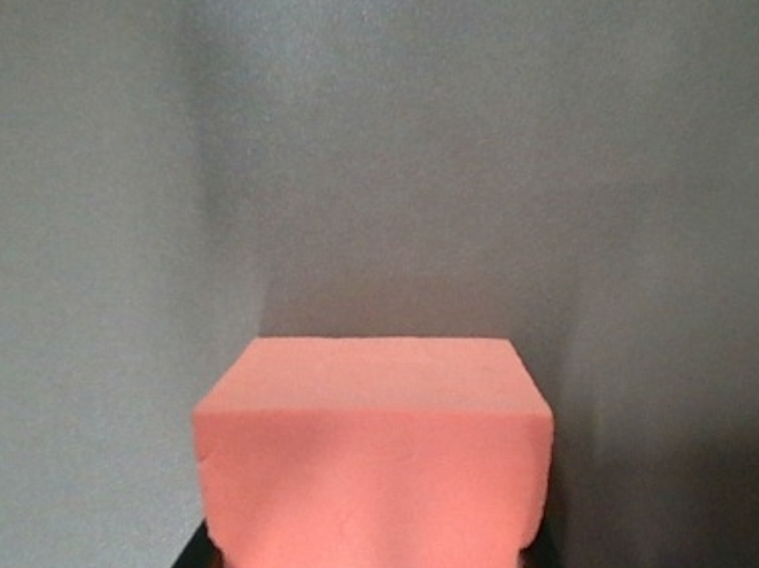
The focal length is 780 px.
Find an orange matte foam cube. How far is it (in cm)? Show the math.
Position in the image: (375, 466)
Edges: (212, 531), (536, 531)
Size in pixels = 536 - 212 = 324 px
True size ≈ 5.6 cm
Depth = focal length · true size / size in pixels = 780 · 5.6 / 324 = 13.5 cm
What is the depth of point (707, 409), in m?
0.20
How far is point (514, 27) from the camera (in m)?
0.18
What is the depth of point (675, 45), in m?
0.18
